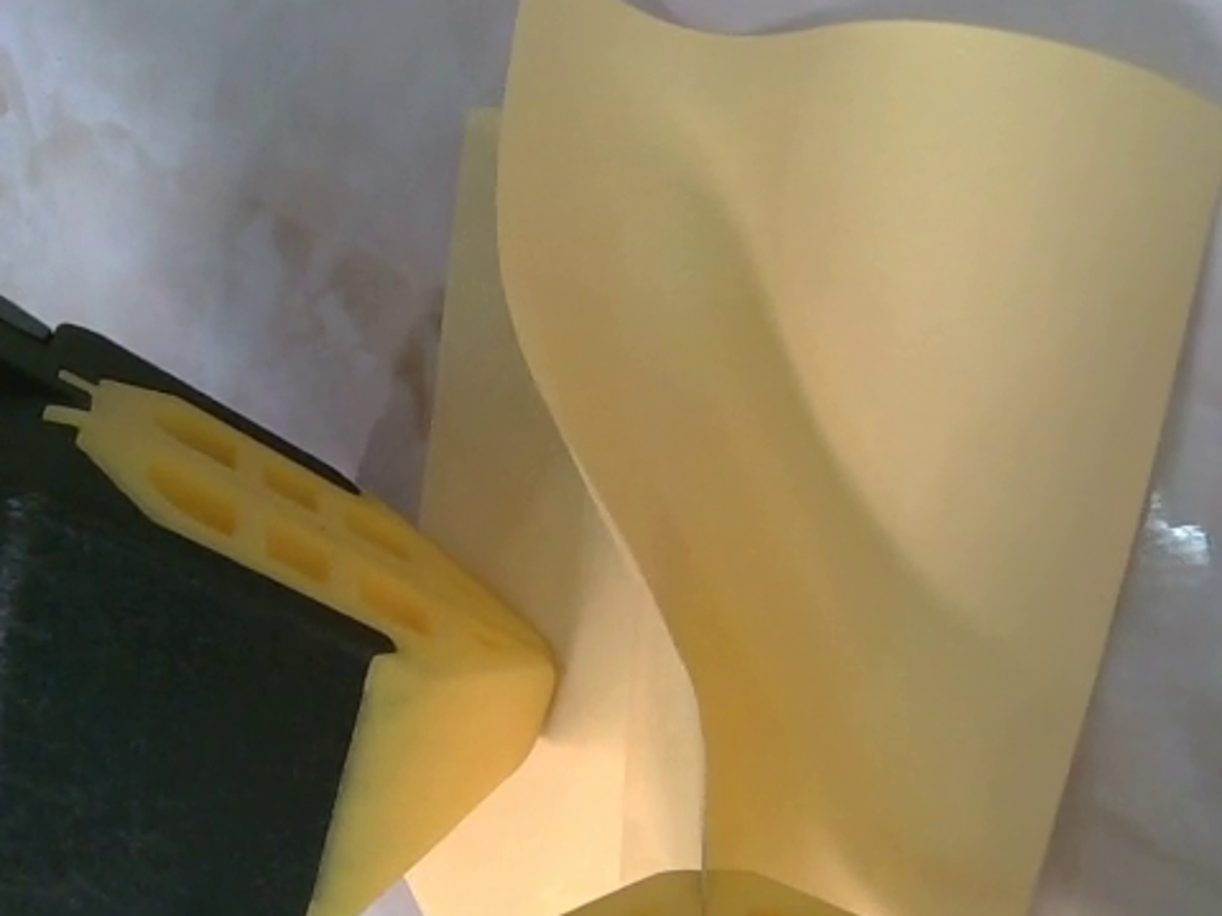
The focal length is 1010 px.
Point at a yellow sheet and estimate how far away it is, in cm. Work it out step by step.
Location: (850, 284)
Opposite edges: (706, 757), (888, 24)
Span in pixels = √((888 − 706)² + (757 − 24)²) = 755 px
Real span ≈ 8.5 cm
Depth = focal length × real span / span in pixels = 1010 × 8.5 / 755 = 11.4 cm
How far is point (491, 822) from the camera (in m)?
0.14
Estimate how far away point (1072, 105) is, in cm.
9.8
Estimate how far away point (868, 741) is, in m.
0.11
